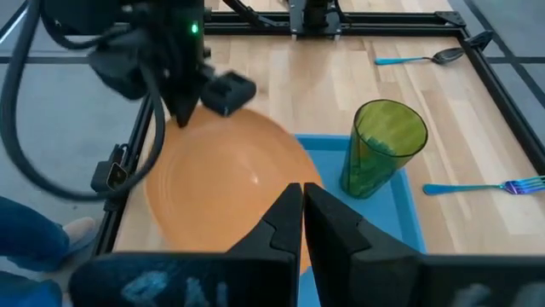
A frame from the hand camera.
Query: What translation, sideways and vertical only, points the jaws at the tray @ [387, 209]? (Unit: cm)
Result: 17.8 right / 18.8 down
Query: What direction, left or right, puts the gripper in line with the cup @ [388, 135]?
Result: right
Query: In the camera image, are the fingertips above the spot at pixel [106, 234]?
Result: yes
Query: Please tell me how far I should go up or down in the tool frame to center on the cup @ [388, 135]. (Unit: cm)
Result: 5.9 down
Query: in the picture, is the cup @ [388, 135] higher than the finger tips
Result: yes
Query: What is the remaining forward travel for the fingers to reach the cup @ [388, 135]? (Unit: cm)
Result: 28.6
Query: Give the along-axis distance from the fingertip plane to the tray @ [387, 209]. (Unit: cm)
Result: 29.5
